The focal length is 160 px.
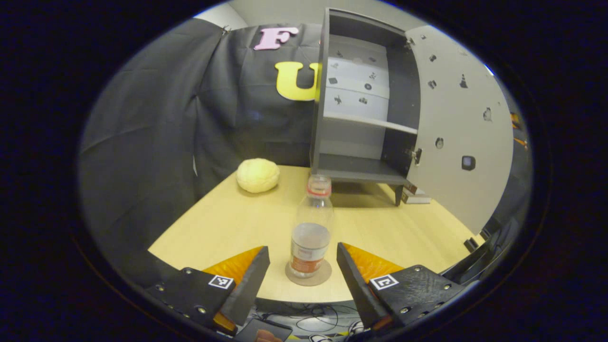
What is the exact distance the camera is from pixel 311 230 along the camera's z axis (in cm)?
18.5

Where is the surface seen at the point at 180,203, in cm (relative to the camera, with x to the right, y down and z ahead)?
(-72.0, 19.9, 65.2)

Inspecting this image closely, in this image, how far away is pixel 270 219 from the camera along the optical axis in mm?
418

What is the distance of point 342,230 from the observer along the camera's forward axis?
40.1 centimetres

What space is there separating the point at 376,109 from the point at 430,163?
1.407 feet

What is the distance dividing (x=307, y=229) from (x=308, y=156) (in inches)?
27.16

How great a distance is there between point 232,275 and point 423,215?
0.67 m

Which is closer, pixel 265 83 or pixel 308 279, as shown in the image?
pixel 308 279

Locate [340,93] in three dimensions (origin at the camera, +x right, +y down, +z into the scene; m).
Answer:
(0.175, -0.426, 0.610)

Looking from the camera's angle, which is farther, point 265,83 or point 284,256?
point 265,83

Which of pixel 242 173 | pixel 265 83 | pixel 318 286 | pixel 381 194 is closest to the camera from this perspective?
pixel 318 286

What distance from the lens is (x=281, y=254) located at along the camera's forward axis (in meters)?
0.30

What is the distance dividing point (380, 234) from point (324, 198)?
0.32 metres

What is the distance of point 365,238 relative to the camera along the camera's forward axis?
36.7cm

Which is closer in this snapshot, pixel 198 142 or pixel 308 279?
pixel 308 279

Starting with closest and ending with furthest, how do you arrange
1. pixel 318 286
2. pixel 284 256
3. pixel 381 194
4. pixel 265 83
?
pixel 318 286 < pixel 284 256 < pixel 381 194 < pixel 265 83

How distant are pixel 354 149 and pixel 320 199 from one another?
56.7 cm

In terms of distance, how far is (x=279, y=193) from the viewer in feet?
1.88

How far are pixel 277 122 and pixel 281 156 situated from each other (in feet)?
0.71

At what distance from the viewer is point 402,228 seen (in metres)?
0.40

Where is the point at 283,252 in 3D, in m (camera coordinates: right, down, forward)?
(-0.046, 0.207, 0.304)

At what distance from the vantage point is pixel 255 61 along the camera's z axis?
666 mm

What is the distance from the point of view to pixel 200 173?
0.82 metres
